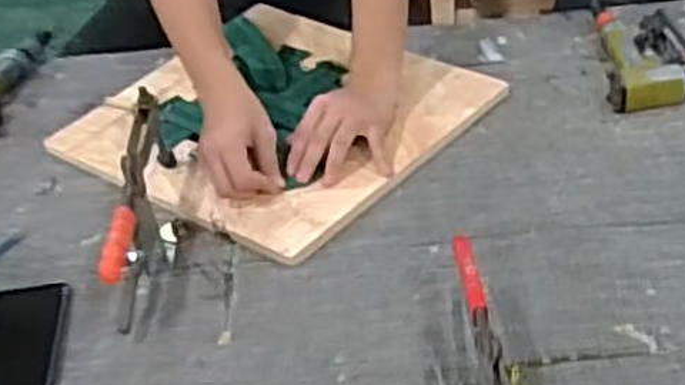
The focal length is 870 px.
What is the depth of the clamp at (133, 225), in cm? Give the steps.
Endpoints: (163, 107), (118, 315)
Actual size ≈ 22.4 cm
Size in pixels = sqrt((163 - 118)^2 + (315 - 107)^2) = 213 px
Depth = focal length * actual size / size in pixels = 870 * 22.4 / 213 = 91.5 cm
